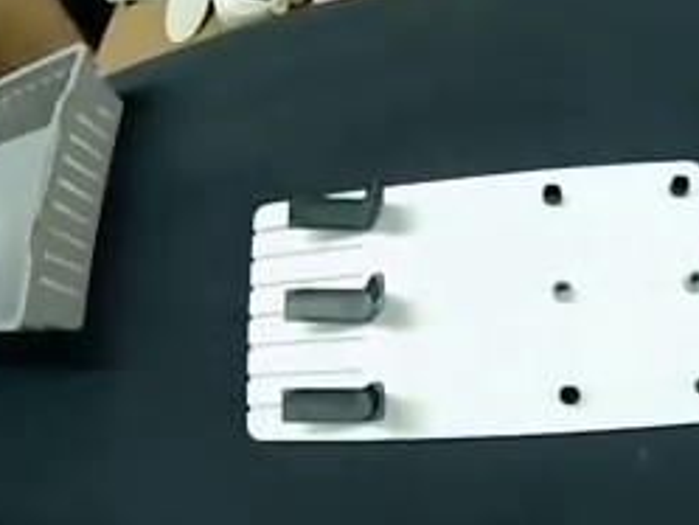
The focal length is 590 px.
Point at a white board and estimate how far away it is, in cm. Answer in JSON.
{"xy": [610, 307], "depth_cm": 32.7}
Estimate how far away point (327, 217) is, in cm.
36.1
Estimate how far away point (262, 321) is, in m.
0.384
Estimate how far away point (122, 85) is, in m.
0.484
